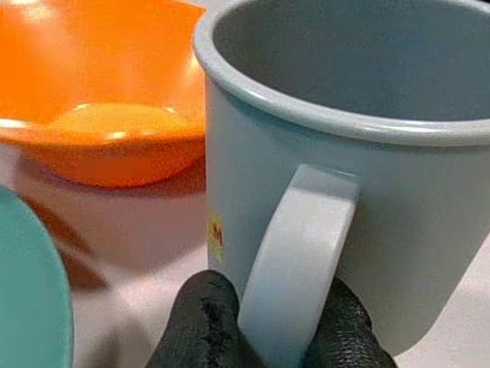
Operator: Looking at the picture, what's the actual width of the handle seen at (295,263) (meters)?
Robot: About 0.012 m across.
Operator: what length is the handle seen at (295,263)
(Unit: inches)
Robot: Best guess, 1.3 in.
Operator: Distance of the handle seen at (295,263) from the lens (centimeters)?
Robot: 6.7 cm.
